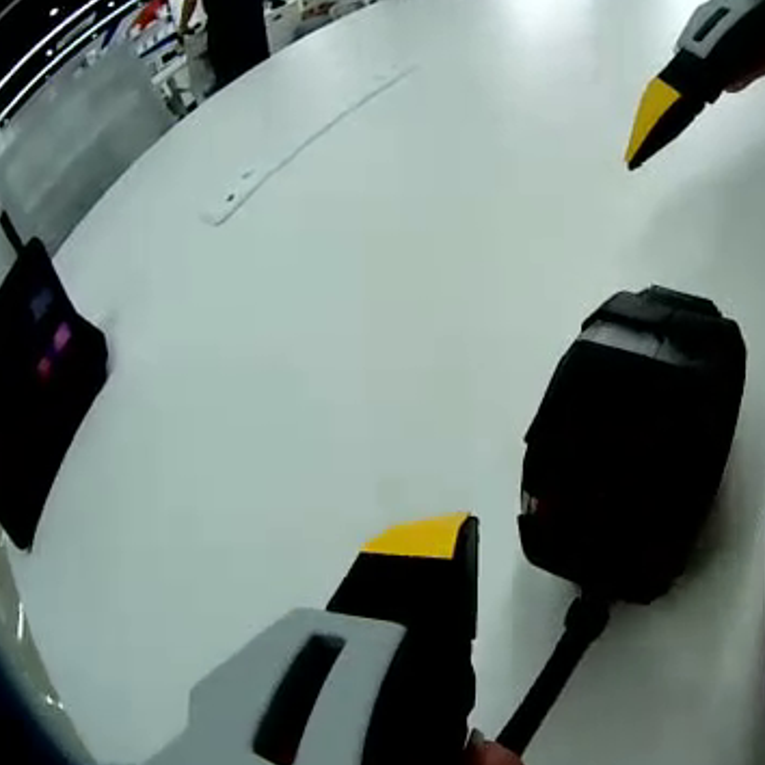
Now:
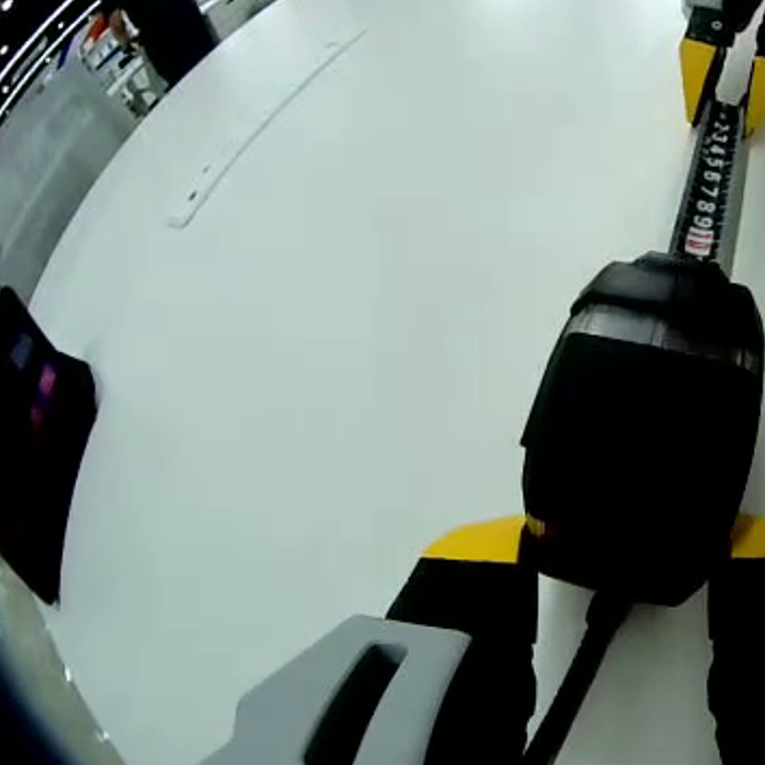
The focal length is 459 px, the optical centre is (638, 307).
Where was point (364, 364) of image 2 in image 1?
[383, 367]
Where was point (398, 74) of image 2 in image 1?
[440, 114]
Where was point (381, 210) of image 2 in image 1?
[414, 235]
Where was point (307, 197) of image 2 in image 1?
[345, 214]
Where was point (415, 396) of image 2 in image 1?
[428, 401]
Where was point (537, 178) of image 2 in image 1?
[560, 222]
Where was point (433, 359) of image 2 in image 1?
[449, 370]
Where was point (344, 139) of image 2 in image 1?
[384, 166]
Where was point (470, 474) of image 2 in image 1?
[470, 475]
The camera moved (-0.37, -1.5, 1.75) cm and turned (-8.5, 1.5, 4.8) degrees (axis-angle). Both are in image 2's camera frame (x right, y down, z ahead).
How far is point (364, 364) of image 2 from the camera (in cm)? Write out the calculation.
In image 1: (383, 367)
Lens distortion: too large to triangulate
Depth by eye ≈ 17.9 cm
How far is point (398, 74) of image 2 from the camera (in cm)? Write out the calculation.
In image 1: (440, 114)
Lens distortion: too large to triangulate
Depth by eye ≈ 31.1 cm
